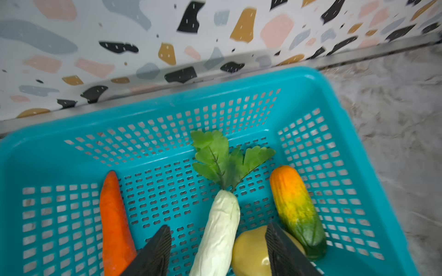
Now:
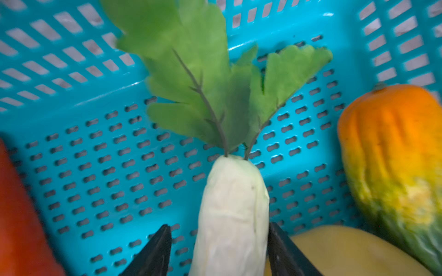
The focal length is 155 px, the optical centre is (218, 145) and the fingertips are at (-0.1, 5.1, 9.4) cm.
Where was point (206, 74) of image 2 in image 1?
[219, 156]
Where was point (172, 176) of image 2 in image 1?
[192, 198]
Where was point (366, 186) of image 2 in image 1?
[279, 207]
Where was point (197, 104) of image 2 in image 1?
[214, 166]
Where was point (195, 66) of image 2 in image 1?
[216, 153]
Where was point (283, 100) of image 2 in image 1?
[252, 169]
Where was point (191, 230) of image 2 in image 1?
[199, 227]
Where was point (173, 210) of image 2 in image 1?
[191, 216]
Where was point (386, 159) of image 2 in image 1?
[281, 194]
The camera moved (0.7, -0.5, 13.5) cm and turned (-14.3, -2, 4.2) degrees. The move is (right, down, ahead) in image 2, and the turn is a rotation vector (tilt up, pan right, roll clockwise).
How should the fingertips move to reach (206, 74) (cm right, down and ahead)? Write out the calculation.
In image 1: (219, 156)
Lens distortion: small, but non-square pixels can throw off triangulation
Depth by eye ≈ 8.8 cm
Right of the camera ≈ -0.7 cm
Down from the camera ≈ -3.8 cm
Offset = (right, down, depth) − fingertips = (-0.7, -3.8, 8.8) − (-0.1, 5.1, 9.4) = (-0.6, -8.9, -0.6) cm
Between the fingers? no
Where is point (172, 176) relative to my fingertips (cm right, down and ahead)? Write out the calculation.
In image 1: (192, 198)
Lens distortion: small
Without the rotation = (192, 198) rotated by (14.3, 2, -4.2) degrees = (201, 159)
Shift in x = 201 − 172 = 29 px
Pixels from centre = 201 − 218 = -17 px
Depth = (focal length × move right − pixels from centre × move ahead) ÷ shift = (155 × 0.7 − (-17) × 13.5) ÷ 29 = (108.5 − (-229.5)) ÷ 29 = 338 ÷ 29 = 11.7 cm
Right of the camera ≈ -3.4 cm
Down from the camera ≈ 2.2 cm
Offset = (right, down, depth) − fingertips = (-3.4, 2.2, 11.7) − (-0.1, 5.1, 9.4) = (-3.3, -2.9, 2.3) cm
Between the fingers? no
